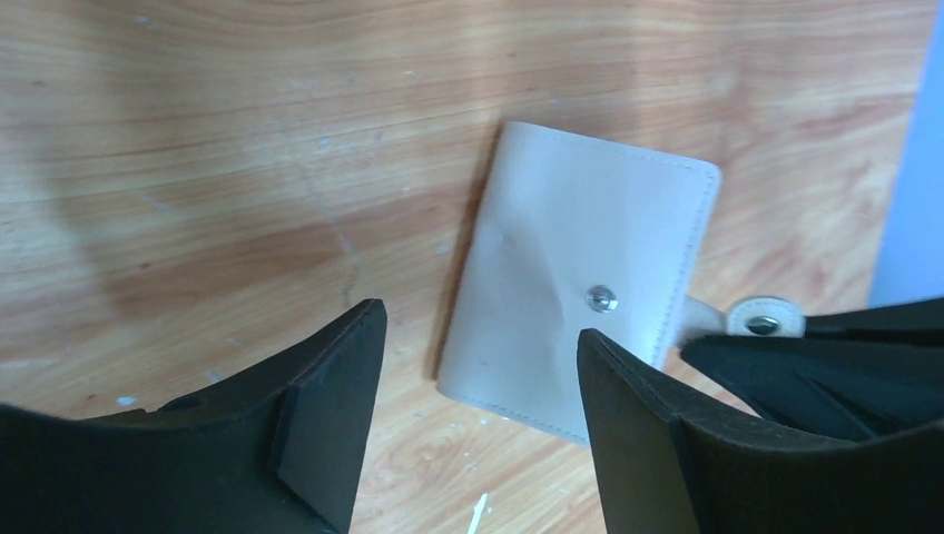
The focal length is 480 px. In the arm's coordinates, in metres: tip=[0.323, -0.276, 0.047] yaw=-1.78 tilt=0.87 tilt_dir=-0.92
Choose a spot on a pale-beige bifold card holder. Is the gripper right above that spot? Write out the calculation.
Pale-beige bifold card holder: at (595, 211)
Spot straight below the gripper: (420, 301)
Error right in the image ≈ 0.049 m
Error up in the image ≈ 0.034 m
Image right, in the arm's axes = (cos(yaw), sin(yaw)) = (cos(-1.78), sin(-1.78)) = (-0.208, -0.978)
Image up, in the arm's axes = (-sin(yaw), cos(yaw)) = (0.978, -0.208)
Move = error right × image right + error up × image up = 0.049 × (-0.208, -0.978) + 0.034 × (0.978, -0.208) = (0.023, -0.055) m
New position = tip + move = (0.323, -0.276) + (0.023, -0.055) = (0.346, -0.331) m
Distance to move = √(0.023² + (-0.055)²) = 0.060 m
Lined up (within 0.02 m)? 0.060 ≥ 0.02, so no
